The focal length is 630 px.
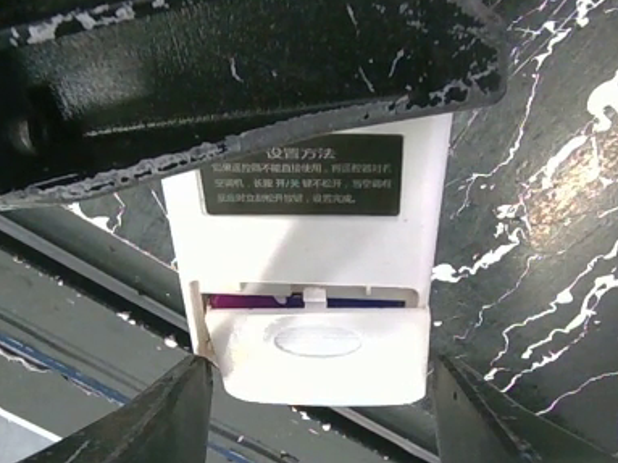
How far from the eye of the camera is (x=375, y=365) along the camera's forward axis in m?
0.142

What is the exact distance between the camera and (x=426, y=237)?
0.407 ft

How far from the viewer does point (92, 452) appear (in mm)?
87

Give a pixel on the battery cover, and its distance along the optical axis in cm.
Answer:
(318,352), 14.1 cm

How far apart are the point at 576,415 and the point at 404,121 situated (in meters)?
0.272

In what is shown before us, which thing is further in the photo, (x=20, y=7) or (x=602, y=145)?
(x=602, y=145)

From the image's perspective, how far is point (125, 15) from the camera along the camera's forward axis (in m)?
0.086

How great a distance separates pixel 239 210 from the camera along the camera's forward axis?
121 mm

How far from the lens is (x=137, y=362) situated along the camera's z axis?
349mm

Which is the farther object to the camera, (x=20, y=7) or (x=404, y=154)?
(x=404, y=154)

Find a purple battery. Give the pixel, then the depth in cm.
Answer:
[270,304], 13.6 cm

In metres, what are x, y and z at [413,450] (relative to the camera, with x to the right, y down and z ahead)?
(0.063, 0.131, 0.366)

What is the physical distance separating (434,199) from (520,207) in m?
0.160

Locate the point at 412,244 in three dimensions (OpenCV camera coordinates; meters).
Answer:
(0.020, 0.003, 0.125)

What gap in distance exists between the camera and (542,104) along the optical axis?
0.242m

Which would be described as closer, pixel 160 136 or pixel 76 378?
pixel 160 136

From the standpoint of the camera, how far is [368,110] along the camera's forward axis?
0.099 meters

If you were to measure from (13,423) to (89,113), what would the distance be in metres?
0.358
